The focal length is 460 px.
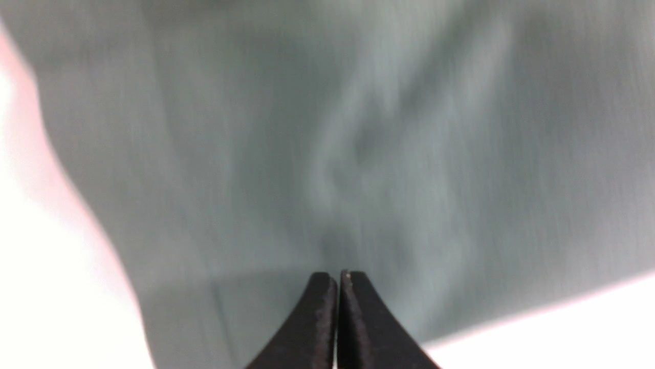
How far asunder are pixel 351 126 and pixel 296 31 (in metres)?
0.03

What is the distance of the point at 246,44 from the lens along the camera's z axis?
0.405ft

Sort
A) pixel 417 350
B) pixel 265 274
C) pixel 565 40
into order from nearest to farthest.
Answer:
1. pixel 417 350
2. pixel 565 40
3. pixel 265 274

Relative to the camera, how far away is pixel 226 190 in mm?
138

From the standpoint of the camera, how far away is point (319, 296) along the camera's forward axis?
0.10 meters

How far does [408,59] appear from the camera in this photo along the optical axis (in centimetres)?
12.3

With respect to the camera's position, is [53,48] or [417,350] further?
[53,48]

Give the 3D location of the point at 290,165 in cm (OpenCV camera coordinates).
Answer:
(-1.1, -0.7, 13.4)

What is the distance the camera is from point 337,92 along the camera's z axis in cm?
12.7

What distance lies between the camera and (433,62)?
0.404 ft

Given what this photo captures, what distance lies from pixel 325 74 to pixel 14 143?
91mm

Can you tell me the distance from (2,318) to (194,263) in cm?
7.1

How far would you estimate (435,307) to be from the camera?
0.14 metres

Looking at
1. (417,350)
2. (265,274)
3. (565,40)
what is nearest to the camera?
(417,350)

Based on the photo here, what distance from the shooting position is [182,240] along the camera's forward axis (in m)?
0.14

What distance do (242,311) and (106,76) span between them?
0.261 ft

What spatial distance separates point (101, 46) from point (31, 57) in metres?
0.02

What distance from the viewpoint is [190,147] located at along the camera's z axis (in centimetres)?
13.4

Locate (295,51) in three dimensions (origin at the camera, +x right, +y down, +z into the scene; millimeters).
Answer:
(-9, -37, 124)

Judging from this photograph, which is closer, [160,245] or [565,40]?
[565,40]

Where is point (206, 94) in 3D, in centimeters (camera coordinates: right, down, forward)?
(-3.4, -2.7, 12.8)

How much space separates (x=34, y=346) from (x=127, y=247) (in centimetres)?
5.3

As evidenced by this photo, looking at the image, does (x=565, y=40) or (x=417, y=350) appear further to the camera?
(x=565, y=40)
